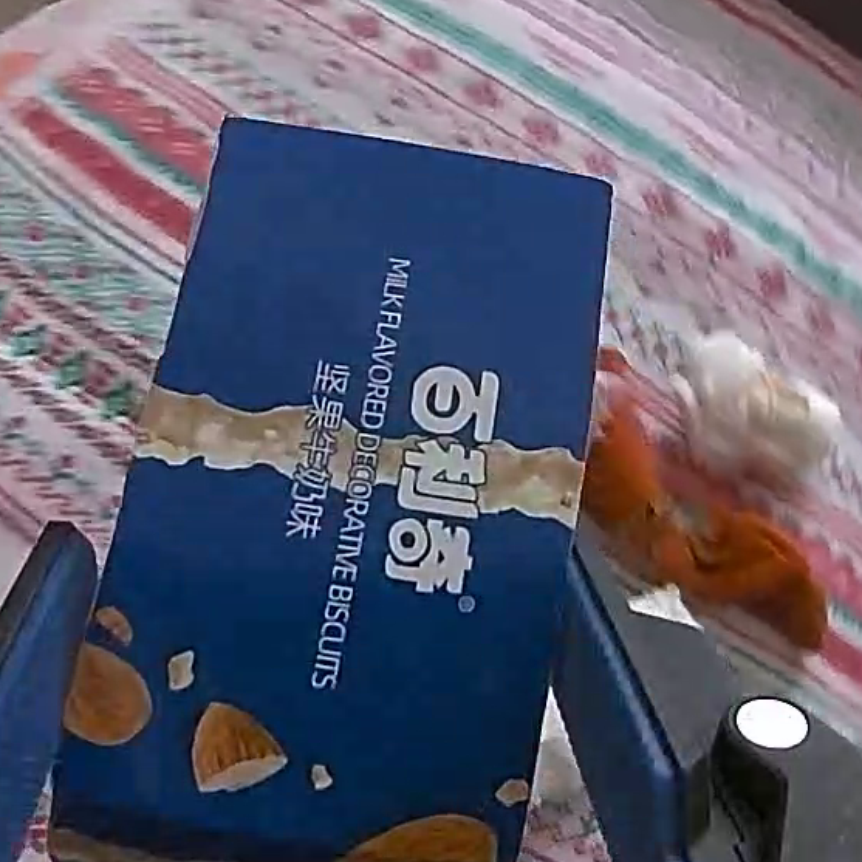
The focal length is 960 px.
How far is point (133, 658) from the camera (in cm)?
10.4
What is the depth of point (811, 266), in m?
0.368
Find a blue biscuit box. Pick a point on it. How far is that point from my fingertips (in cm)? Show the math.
Where the fingertips would meet: at (313, 557), depth ≈ 13.1 cm
Blue biscuit box: at (319, 647), depth ≈ 10.3 cm
Forward = object depth - fingertip depth = 10.3 - 13.1 = -2.8 cm
Right of the fingertips ≈ 0.1 cm
Down from the fingertips ≈ 0.4 cm
Straight-line distance = sqrt(forward^2 + right^2 + down^2) = sqrt((-2.8)^2 + 0.1^2 + 0.4^2) = 2.8 cm
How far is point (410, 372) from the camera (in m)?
0.115
